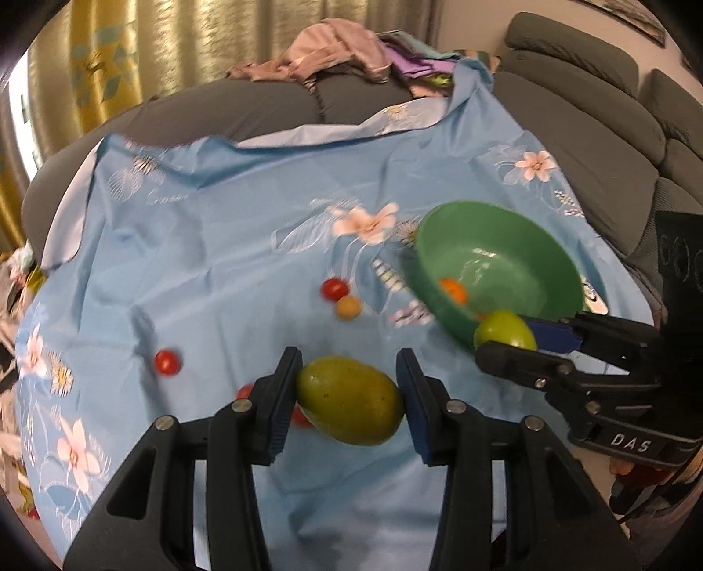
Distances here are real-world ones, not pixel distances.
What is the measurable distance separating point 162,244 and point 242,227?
0.118 meters

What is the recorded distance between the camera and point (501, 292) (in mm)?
303

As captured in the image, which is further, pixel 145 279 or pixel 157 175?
pixel 157 175

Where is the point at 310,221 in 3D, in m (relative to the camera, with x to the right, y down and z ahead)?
(-0.053, -0.084, 0.332)

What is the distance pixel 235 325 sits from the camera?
0.266m

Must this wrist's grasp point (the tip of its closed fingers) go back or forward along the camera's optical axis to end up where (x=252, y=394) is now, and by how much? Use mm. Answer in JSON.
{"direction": "back", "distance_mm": 47}

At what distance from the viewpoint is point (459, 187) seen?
49.2 cm

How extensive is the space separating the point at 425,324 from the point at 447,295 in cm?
4.3

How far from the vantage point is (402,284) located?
0.271m

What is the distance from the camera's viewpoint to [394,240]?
358mm

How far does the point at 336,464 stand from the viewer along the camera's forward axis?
184 mm

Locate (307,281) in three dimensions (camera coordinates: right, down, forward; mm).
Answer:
(-51, -7, 307)

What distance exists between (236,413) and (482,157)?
743mm

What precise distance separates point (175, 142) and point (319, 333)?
44.6 cm

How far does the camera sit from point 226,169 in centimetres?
45.2

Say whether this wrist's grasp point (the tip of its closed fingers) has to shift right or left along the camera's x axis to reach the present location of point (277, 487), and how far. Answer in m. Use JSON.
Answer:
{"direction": "left", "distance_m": 0.061}

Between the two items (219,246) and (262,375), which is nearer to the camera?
(262,375)

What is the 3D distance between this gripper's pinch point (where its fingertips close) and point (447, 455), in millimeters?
74

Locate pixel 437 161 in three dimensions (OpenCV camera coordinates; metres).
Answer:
(0.200, -0.295, 0.562)

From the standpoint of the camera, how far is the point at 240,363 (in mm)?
239

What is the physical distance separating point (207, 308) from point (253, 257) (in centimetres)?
8.1

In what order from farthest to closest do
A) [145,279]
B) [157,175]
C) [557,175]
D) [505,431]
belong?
[557,175]
[157,175]
[145,279]
[505,431]

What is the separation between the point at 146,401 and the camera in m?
0.172

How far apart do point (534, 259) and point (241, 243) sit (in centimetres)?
38.0

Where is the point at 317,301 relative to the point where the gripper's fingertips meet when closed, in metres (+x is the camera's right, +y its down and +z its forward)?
(-0.038, -0.020, 0.160)

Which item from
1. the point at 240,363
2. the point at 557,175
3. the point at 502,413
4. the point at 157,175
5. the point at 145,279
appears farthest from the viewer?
the point at 557,175

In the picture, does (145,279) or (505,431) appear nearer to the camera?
(505,431)
